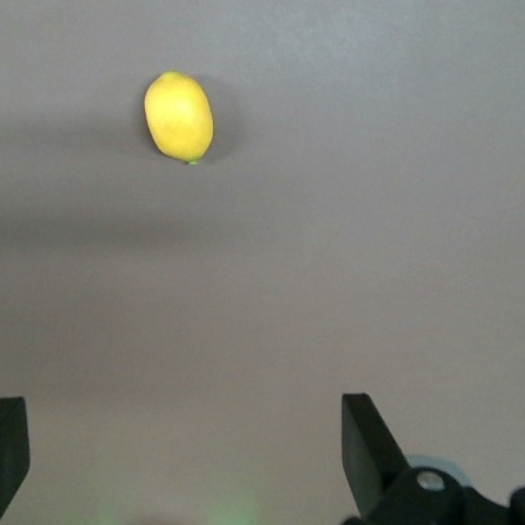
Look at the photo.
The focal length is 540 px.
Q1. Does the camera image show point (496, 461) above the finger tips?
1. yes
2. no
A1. 2.

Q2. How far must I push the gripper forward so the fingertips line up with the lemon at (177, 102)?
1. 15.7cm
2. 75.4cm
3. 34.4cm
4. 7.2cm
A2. 3.

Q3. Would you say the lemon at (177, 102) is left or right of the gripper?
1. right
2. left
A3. 2.

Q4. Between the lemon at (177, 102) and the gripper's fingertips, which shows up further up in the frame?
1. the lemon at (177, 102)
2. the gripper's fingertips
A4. 1.

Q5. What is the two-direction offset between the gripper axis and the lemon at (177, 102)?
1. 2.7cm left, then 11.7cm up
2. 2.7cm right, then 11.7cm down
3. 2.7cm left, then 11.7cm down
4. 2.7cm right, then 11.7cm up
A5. 1.

